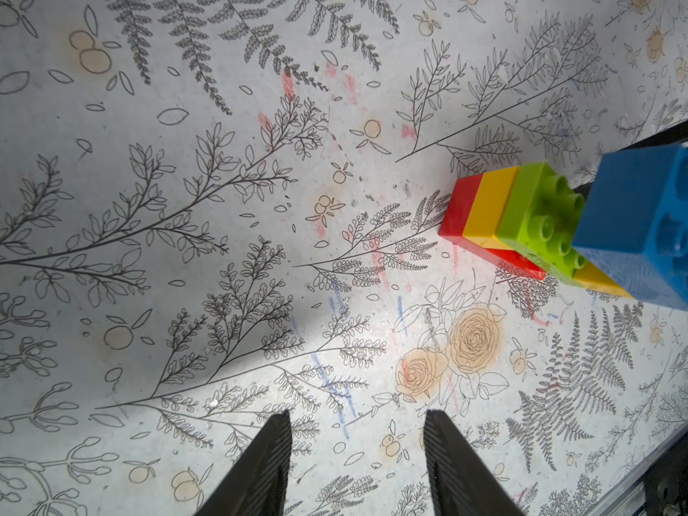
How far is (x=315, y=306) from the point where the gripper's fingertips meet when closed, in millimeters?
55

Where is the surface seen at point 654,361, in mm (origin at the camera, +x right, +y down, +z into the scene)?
(268, 83, 240)

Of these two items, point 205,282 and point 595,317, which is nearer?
point 205,282

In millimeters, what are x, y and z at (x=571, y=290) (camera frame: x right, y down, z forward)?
(158, 21, 196)

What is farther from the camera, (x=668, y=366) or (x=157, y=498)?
(x=668, y=366)

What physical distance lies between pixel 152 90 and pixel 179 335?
8.8 centimetres

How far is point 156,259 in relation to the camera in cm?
11.6

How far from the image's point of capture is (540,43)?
16.7cm

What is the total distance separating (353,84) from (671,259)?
132 mm

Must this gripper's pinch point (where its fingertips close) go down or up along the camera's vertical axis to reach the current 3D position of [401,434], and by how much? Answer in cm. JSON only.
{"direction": "down", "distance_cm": 4.1}

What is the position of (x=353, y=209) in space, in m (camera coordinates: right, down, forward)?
(0.005, -0.022, 0.140)

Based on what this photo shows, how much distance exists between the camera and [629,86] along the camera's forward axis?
19.7 centimetres

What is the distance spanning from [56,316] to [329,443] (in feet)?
0.409

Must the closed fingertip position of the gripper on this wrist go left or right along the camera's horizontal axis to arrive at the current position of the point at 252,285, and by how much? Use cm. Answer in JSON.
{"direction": "left", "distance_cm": 4.3}

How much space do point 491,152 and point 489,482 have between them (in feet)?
0.501

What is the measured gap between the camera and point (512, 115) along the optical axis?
0.166m

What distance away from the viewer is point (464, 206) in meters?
0.144

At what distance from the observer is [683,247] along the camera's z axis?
0.273 feet

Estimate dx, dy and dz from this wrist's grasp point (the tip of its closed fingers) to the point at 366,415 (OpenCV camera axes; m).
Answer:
(0.009, 0.027, 0.058)

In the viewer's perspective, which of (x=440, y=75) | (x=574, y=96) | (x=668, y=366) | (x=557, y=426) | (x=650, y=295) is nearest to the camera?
(x=650, y=295)

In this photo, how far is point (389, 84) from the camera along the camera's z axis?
0.140 meters

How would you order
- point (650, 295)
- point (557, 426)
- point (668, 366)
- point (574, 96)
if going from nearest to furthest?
1. point (650, 295)
2. point (574, 96)
3. point (557, 426)
4. point (668, 366)

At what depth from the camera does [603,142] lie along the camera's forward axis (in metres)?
0.193

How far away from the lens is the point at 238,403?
5.17 inches

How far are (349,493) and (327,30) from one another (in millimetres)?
213

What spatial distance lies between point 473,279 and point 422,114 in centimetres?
9.0

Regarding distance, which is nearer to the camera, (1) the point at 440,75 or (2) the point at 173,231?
(2) the point at 173,231
